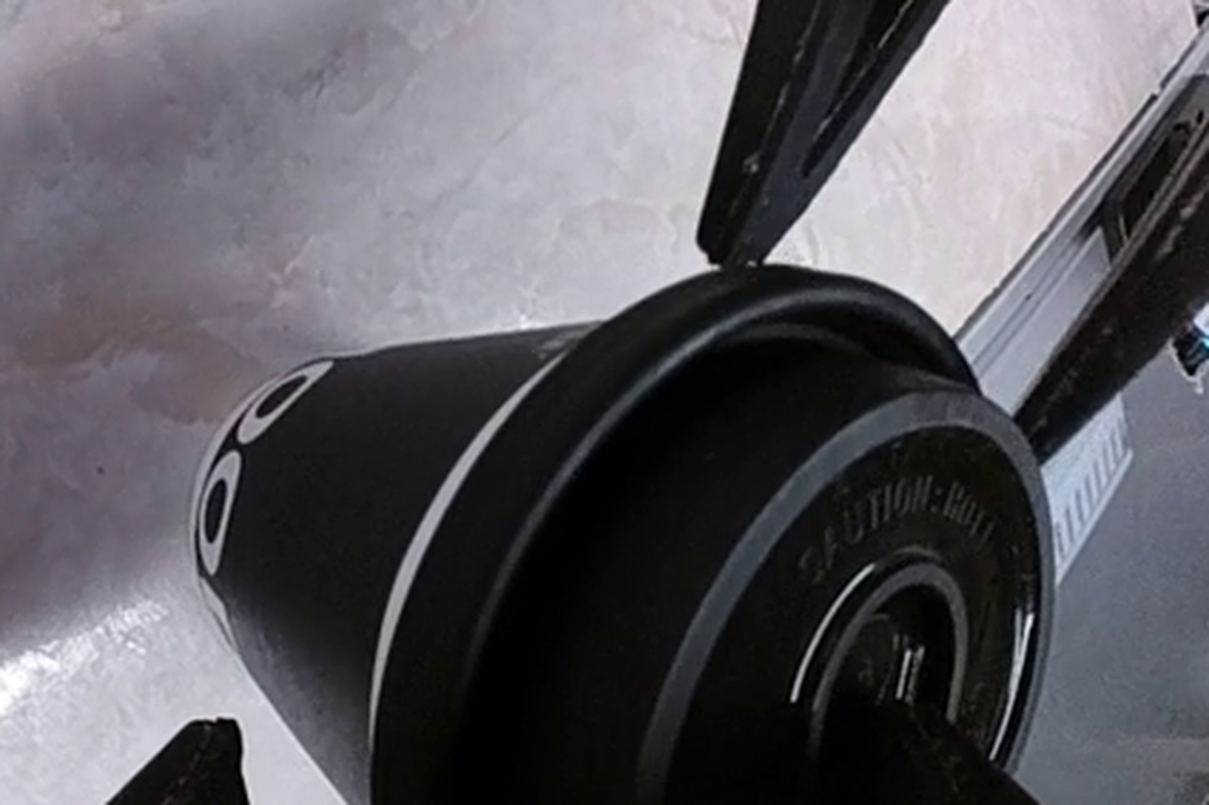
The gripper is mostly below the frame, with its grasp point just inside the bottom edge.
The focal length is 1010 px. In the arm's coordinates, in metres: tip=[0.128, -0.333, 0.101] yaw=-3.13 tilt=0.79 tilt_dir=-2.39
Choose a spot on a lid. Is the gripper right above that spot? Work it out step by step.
Lid: at (886, 584)
Going straight down, the gripper lands at: (559, 768)
Offset right in the image ~ 0.018 m
Offset up in the image ~ 0.022 m
Image right, in the arm's axes = (cos(yaw), sin(yaw)) = (cos(-3.13), sin(-3.13)) = (-1.000, -0.012)
Image up, in the arm's axes = (-sin(yaw), cos(yaw)) = (0.012, -1.000)
Move = offset right * image right + offset up * image up = 0.018 * (-1.000, -0.012) + 0.022 * (0.012, -1.000) = (-0.018, -0.022) m
Goal = tip + move = (0.128, -0.333) + (-0.018, -0.022) = (0.110, -0.355) m
Distance to move = sqrt((-0.018)**2 + (-0.022)**2) = 0.028 m
Lined up (within 0.02 m)? 0.028 >= 0.02, so no
